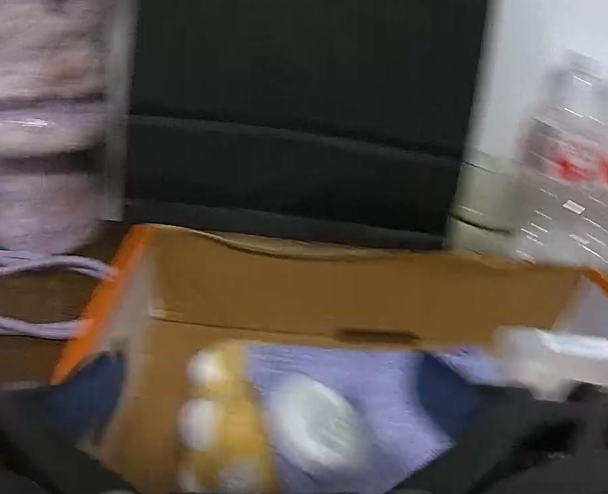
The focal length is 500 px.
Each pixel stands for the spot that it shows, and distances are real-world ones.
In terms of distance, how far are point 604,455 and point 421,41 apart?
0.30 metres

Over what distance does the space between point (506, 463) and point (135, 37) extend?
0.33 meters

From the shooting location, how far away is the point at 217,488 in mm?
163

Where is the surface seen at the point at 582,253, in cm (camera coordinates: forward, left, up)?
(48.5, -30.4, -0.8)

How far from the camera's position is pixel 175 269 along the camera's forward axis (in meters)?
0.31

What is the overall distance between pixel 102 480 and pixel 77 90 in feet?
1.08

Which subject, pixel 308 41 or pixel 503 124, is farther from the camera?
pixel 503 124

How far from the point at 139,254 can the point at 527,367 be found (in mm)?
224

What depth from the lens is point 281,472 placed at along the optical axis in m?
0.16

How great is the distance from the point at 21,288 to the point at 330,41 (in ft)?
0.94

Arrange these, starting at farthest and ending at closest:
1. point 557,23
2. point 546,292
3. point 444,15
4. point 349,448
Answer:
point 557,23, point 546,292, point 444,15, point 349,448

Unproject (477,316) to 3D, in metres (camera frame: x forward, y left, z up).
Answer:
(0.343, -0.125, -0.050)

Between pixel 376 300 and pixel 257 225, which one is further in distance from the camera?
pixel 257 225

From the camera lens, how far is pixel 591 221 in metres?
0.45

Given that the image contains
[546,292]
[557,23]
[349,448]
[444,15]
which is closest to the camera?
[349,448]

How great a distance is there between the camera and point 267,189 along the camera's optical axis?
0.36m

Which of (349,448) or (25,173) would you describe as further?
(25,173)

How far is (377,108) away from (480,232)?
16.6 cm

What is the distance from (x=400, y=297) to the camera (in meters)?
0.33

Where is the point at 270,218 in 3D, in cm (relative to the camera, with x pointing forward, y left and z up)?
(36.5, 2.4, 2.1)

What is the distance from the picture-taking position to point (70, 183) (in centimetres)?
36.6

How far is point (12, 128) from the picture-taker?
0.31 meters

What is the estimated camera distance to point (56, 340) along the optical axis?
0.29 metres
